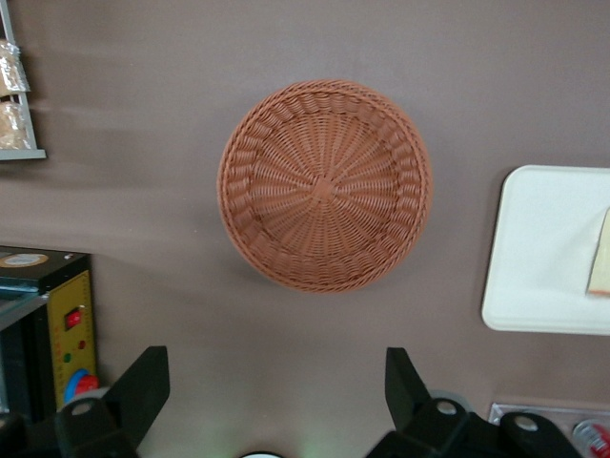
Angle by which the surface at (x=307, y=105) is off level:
60 deg
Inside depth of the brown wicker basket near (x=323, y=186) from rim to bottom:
5 cm
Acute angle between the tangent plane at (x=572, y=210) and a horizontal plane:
1 deg
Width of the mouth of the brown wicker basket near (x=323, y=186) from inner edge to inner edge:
27 cm
